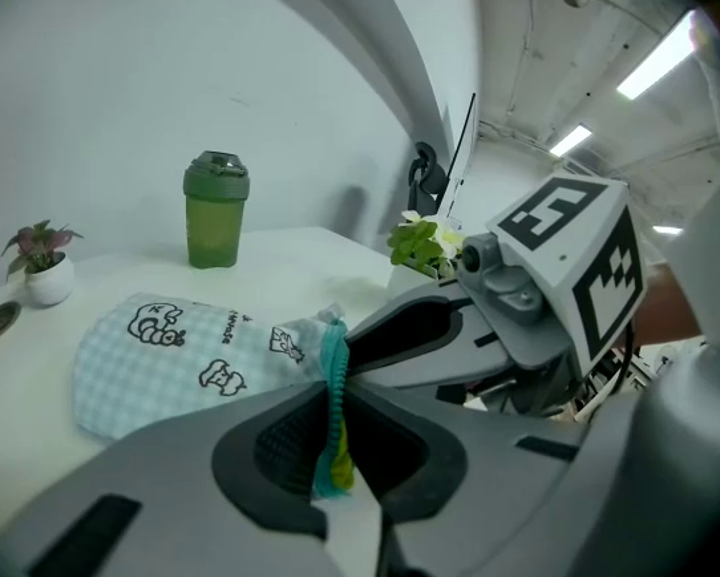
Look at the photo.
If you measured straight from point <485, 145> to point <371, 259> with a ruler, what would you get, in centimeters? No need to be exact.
530 centimeters or so.

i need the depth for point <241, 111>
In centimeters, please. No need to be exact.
It's roughly 30 centimeters from the lens.

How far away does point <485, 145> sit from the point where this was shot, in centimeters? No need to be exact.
366 centimeters from the camera.

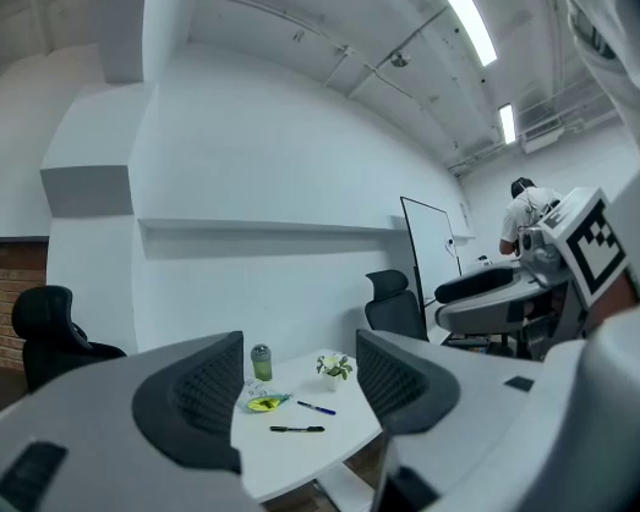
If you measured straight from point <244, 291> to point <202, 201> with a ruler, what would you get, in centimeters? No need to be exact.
50 centimeters or so.

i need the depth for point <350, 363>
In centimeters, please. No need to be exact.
It's roughly 80 centimeters from the lens.

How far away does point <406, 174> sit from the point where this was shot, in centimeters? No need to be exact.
206 centimeters from the camera.

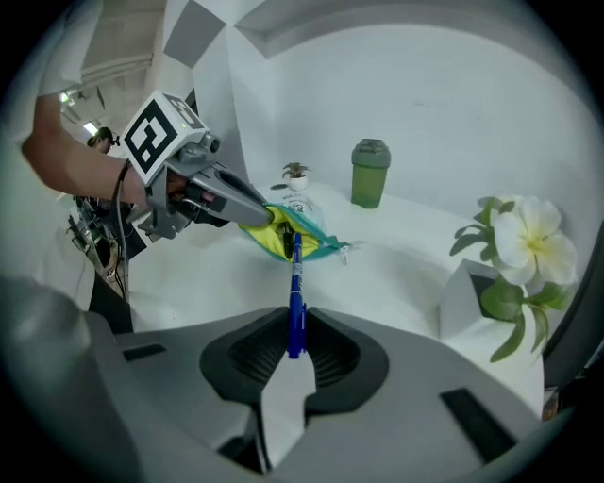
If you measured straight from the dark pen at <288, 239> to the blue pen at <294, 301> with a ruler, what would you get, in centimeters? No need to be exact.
9 centimeters or so.

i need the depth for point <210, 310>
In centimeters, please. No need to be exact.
It's roughly 15 centimeters from the lens.

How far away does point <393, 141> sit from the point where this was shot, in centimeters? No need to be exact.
36 centimeters from the camera.

